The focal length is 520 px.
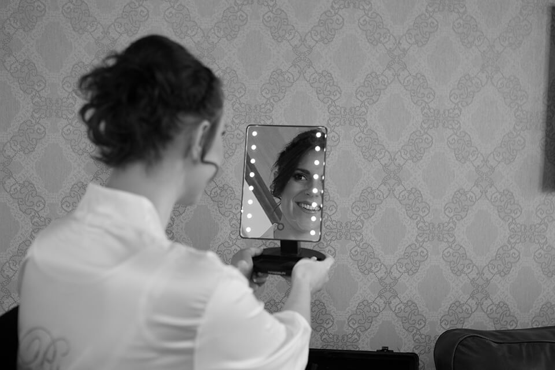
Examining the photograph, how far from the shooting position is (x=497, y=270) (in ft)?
5.82

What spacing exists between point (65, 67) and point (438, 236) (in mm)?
1390

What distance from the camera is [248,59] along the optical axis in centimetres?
175

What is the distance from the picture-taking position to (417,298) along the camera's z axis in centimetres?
176

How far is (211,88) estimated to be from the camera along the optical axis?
2.76 ft

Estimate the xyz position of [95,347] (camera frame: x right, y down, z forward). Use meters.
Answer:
(-0.26, 0.23, 0.73)

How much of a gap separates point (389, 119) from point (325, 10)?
0.43 meters

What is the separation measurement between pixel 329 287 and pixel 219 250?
0.39 metres

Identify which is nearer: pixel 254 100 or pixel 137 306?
pixel 137 306

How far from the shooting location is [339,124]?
1750 millimetres

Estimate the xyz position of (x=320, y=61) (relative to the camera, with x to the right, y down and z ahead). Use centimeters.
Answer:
(15, -42, 175)

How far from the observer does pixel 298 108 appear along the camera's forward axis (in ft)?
5.74

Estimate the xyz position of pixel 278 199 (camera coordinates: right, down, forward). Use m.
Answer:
(0.00, 0.04, 1.40)

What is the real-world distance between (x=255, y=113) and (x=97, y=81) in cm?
96

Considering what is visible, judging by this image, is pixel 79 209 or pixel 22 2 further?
pixel 22 2

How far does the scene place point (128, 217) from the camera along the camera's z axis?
2.60 ft

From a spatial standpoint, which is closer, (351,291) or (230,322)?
(230,322)

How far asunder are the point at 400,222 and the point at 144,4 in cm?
114

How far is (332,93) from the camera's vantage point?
175 cm

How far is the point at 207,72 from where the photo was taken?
845 millimetres

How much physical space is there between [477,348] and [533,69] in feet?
3.15
